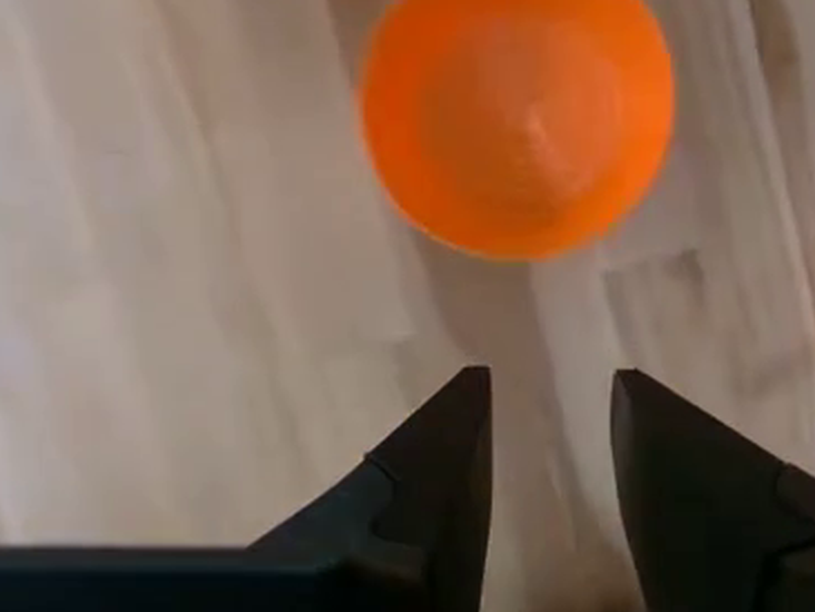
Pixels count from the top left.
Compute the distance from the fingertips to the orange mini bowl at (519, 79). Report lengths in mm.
The orange mini bowl at (519, 79) lies roughly 229 mm from the fingertips.

